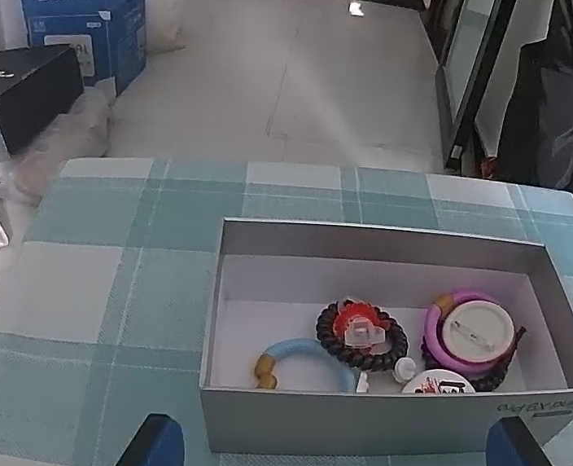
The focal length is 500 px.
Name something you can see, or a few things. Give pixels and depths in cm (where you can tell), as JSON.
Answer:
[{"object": "box", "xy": [373, 433], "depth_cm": 20.5}, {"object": "glossy beaded bracelet", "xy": [361, 331]}, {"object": "smooth purple ring", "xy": [432, 334]}]

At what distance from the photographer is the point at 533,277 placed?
0.266 meters

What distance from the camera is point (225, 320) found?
0.278 metres

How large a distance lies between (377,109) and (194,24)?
2.863ft

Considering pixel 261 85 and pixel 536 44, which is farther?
pixel 261 85

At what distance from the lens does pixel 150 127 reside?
1.237 m

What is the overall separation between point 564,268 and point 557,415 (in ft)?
0.547

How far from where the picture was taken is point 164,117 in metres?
1.273

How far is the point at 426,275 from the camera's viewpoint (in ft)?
0.905

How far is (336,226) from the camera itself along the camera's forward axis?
25.2 centimetres

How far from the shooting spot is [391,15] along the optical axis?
84.10 inches

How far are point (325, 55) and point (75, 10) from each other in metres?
0.862

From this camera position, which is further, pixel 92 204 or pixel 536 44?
pixel 536 44

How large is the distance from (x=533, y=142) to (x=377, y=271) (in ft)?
1.223

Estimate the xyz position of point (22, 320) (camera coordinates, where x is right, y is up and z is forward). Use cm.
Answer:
(-15.7, -4.7, 26.5)

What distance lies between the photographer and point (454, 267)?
0.892 ft

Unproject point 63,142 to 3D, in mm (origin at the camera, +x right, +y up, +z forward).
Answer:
(-457, 194, 951)

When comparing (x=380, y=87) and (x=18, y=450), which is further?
(x=380, y=87)
